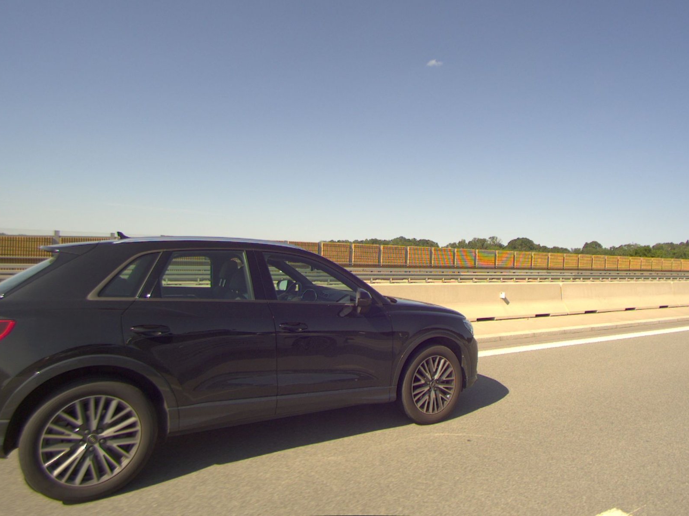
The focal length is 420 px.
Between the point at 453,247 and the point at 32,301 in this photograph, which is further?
the point at 453,247

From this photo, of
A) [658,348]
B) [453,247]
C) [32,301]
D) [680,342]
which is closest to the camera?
[32,301]

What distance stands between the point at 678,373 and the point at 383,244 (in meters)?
20.5

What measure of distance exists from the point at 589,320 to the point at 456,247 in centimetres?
1909

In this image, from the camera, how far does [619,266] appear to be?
38370 mm

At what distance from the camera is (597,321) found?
979cm

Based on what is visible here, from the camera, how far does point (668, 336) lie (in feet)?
28.0

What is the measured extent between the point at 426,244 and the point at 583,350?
20595mm

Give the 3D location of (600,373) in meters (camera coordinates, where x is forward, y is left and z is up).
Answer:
(5.61, -3.48, -1.51)

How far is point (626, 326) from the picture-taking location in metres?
9.75

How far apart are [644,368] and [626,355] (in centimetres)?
86

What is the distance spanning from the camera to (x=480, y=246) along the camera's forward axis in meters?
29.8

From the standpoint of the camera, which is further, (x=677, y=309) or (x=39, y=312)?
(x=677, y=309)

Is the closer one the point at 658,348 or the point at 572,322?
the point at 658,348

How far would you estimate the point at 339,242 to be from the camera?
24386mm

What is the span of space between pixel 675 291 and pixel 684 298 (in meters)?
0.36

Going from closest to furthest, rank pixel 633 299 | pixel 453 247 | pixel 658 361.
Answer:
1. pixel 658 361
2. pixel 633 299
3. pixel 453 247

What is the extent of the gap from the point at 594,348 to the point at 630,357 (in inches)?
26.8

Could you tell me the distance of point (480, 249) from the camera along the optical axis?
2975 centimetres

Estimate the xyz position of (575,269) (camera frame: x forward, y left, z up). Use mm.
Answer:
(35218, -19662, -933)

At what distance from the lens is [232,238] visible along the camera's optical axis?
21.5 meters

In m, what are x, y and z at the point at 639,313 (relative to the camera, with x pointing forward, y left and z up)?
(11.26, -8.08, -1.45)

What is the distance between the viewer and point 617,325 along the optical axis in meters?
9.83
